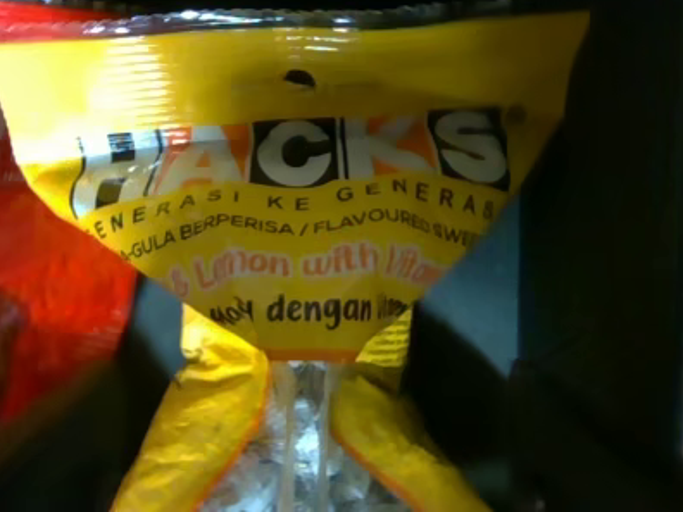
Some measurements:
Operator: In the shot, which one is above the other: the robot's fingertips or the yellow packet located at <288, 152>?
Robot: the yellow packet located at <288, 152>
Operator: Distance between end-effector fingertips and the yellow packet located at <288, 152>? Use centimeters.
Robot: 5.5
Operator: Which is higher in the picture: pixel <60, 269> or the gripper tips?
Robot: pixel <60, 269>
